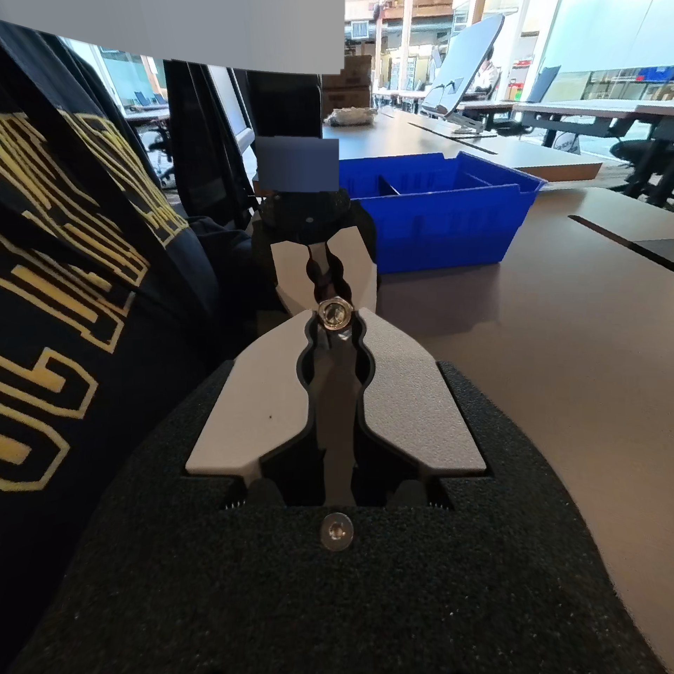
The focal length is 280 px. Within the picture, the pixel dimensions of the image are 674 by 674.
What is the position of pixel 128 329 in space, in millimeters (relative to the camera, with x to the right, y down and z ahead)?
(-120, -4, 162)

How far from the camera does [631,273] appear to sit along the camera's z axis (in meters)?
0.355

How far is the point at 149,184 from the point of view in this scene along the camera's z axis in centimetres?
24.1

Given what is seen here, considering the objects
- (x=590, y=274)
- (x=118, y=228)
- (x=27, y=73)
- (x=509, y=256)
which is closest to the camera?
(x=27, y=73)

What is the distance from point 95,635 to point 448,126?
4.954 feet

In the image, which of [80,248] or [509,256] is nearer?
[80,248]

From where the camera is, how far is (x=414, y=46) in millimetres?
4823

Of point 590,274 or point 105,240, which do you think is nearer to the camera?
point 105,240

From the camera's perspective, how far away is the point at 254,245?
8.30 inches

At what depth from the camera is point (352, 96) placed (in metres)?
1.603

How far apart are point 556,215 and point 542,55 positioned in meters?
6.788

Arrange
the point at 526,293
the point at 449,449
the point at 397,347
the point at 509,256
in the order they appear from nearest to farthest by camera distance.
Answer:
the point at 449,449, the point at 397,347, the point at 526,293, the point at 509,256

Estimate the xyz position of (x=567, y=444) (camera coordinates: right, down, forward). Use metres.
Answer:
(0.160, 0.074, 0.196)

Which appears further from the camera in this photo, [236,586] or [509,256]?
[509,256]

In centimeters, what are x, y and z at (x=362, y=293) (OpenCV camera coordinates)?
(1.6, -2.8, 18.1)

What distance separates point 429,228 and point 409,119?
1.503 meters

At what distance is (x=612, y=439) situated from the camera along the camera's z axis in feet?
0.646

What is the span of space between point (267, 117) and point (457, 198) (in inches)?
8.84

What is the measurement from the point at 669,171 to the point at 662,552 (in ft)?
8.376

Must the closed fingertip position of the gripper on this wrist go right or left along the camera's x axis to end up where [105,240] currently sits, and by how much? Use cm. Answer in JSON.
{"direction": "left", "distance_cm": 13.9}

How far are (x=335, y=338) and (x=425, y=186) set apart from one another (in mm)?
365

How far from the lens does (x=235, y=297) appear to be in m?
0.329

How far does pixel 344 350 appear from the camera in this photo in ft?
0.906

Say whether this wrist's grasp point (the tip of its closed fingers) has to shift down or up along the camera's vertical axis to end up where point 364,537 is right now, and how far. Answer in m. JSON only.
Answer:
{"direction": "down", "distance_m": 0.044}

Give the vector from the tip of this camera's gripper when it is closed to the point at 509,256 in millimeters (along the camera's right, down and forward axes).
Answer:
(248, -105, 262)

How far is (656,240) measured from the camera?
41.7 cm

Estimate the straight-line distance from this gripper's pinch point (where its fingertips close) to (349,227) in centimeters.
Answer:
10.4
